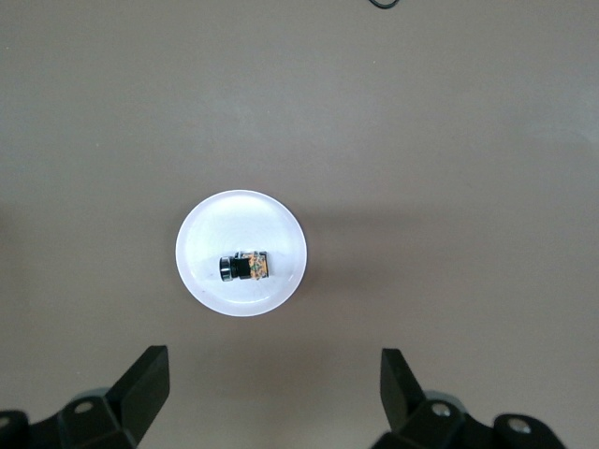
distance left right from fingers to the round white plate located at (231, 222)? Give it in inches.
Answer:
Left 3.4 inches.
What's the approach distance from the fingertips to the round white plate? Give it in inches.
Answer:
Around 14.2 inches.
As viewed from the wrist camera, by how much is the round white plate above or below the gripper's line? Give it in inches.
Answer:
Up 0.9 inches.
